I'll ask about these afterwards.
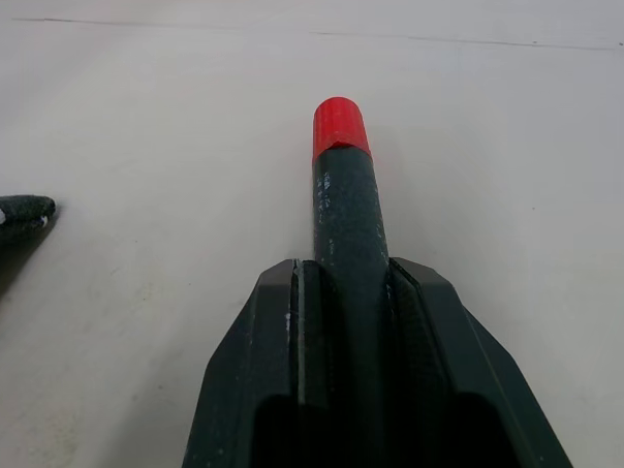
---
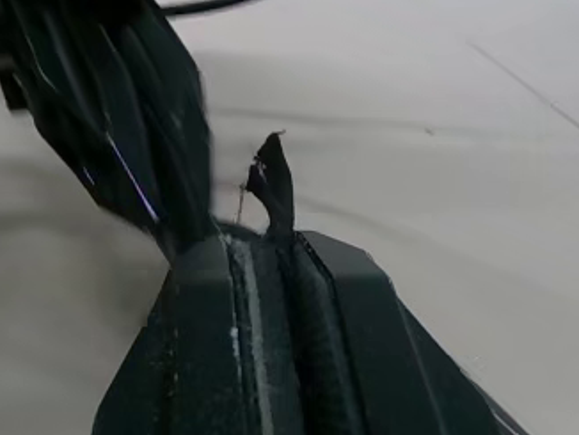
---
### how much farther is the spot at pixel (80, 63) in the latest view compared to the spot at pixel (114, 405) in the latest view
0.091 m.

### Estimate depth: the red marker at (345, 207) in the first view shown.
0.097 m.

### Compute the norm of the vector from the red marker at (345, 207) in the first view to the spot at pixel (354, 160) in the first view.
0.018 m.

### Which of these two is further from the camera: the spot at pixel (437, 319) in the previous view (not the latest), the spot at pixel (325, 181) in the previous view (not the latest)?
The spot at pixel (325, 181) in the previous view (not the latest).

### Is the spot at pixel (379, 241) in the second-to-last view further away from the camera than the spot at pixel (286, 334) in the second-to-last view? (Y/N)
Y.

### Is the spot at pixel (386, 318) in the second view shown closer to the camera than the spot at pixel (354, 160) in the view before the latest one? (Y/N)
Y.

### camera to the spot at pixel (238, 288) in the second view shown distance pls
0.075 m.

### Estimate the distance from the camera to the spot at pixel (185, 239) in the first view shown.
0.116 m.

